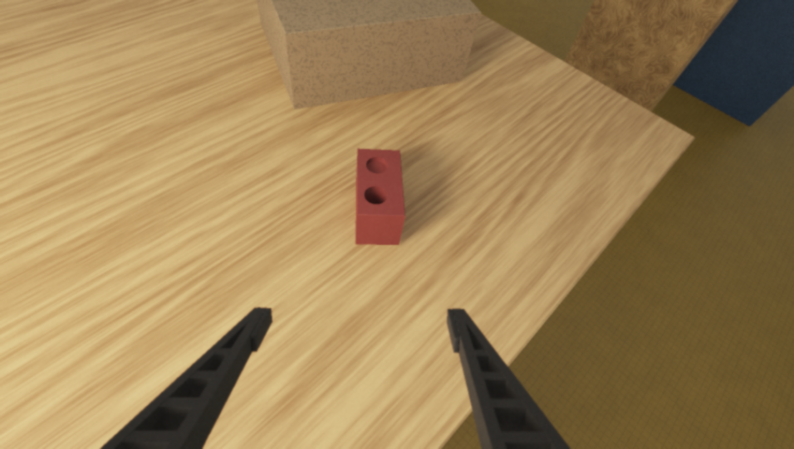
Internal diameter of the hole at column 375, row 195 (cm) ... 2 centimetres
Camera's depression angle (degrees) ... 55°
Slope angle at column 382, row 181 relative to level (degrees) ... 1°
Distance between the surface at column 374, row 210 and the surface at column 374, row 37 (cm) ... 19 centimetres
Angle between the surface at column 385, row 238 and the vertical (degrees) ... 0°
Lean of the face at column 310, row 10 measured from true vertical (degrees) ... 90°
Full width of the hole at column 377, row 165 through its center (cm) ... 2 centimetres
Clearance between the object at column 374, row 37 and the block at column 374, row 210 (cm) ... 11 centimetres
